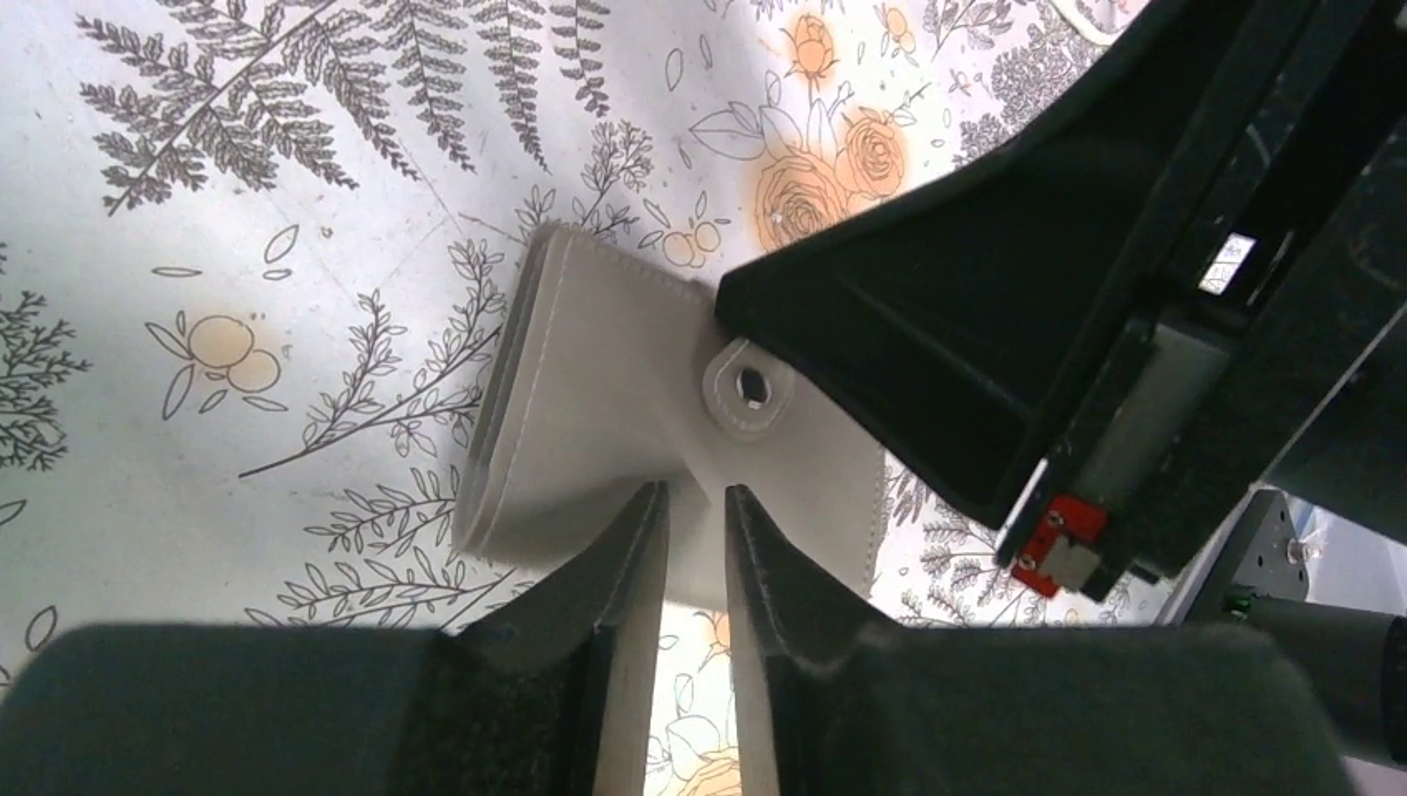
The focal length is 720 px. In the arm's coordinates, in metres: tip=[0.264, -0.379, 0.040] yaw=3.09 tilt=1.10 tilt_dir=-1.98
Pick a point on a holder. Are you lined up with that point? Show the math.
Holder: at (573, 388)
Where the gripper would land if lowered straight down: (623, 493)
Offset right in the picture ~ -0.022 m
Offset up in the picture ~ 0.022 m
Picture right, in the arm's axes = (cos(yaw), sin(yaw)) = (cos(3.09), sin(3.09)) = (-0.999, 0.052)
Picture up, in the arm's axes = (-sin(yaw), cos(yaw)) = (-0.052, -0.999)
Move = offset right * picture right + offset up * picture up = -0.022 * (-0.999, 0.052) + 0.022 * (-0.052, -0.999) = (0.021, -0.023) m
New position = tip + move = (0.264, -0.379) + (0.021, -0.023) = (0.285, -0.402) m
Length of the move = sqrt(0.021**2 + (-0.023)**2) = 0.031 m
Lined up (within 0.02 m)? 0.031 >= 0.02, so no
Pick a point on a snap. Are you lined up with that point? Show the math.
Snap: at (752, 383)
Where the gripper would land if lowered straight down: (623, 493)
Offset right in the picture ~ 0.028 m
Offset up in the picture ~ 0.027 m
Picture right, in the arm's axes = (cos(yaw), sin(yaw)) = (cos(3.09), sin(3.09)) = (-0.999, 0.052)
Picture up, in the arm's axes = (-sin(yaw), cos(yaw)) = (-0.052, -0.999)
Move = offset right * picture right + offset up * picture up = 0.028 * (-0.999, 0.052) + 0.027 * (-0.052, -0.999) = (-0.029, -0.026) m
New position = tip + move = (0.264, -0.379) + (-0.029, -0.026) = (0.235, -0.405) m
Length of the move = sqrt((-0.029)**2 + (-0.026)**2) = 0.039 m
Lined up (within 0.02 m)? 0.039 >= 0.02, so no
